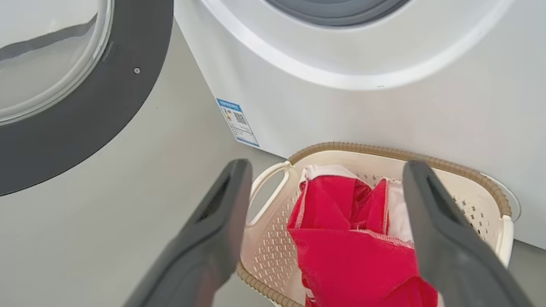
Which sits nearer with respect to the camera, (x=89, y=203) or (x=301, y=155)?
(x=301, y=155)

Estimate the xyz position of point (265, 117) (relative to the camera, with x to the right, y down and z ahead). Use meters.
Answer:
(-0.012, -0.061, 0.641)

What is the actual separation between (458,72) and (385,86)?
9.3cm

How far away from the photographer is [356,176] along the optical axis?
0.47 meters

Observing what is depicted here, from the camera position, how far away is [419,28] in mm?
351

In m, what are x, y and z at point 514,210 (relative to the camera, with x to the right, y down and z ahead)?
(0.271, 0.066, 0.411)

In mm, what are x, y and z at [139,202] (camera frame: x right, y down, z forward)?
(-243, 87, 750)

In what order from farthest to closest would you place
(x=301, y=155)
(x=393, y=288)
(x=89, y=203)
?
(x=89, y=203) > (x=301, y=155) > (x=393, y=288)

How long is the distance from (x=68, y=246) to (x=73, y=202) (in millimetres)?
113

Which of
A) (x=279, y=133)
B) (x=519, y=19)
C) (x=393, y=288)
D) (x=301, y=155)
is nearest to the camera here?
(x=519, y=19)

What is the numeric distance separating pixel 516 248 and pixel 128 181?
26.98 inches

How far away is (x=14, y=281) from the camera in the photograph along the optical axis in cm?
70.4

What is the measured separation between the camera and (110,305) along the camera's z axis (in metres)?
0.60

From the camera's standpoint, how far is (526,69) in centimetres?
28.9

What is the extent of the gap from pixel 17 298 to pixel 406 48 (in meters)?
0.71

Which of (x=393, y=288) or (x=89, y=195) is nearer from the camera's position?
(x=393, y=288)

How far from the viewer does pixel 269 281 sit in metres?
0.48

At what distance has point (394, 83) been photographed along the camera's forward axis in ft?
1.32

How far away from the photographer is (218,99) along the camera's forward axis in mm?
709

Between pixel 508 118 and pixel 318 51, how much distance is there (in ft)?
0.77

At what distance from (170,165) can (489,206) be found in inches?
23.61

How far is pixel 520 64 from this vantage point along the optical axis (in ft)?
0.95

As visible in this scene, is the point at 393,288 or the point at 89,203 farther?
the point at 89,203
